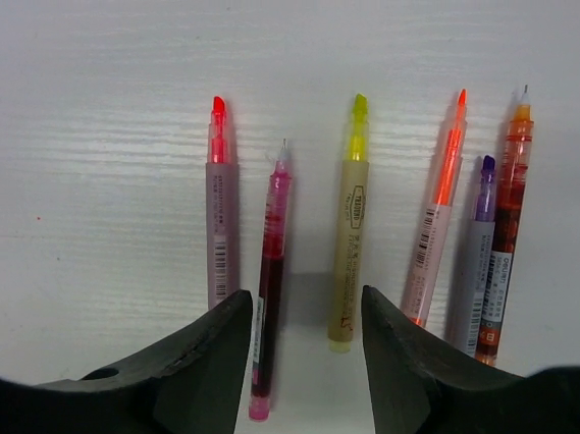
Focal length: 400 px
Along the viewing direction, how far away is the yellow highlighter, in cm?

It's roughly 16 centimeters from the lens.

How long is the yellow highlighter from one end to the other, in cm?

It measures roughly 11 centimeters.

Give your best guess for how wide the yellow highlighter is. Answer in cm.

Around 1 centimeter, I'd say.

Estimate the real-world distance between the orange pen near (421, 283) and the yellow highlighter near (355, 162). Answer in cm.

Somewhere around 6 centimeters.

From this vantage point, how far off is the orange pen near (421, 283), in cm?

Roughly 17 centimeters.

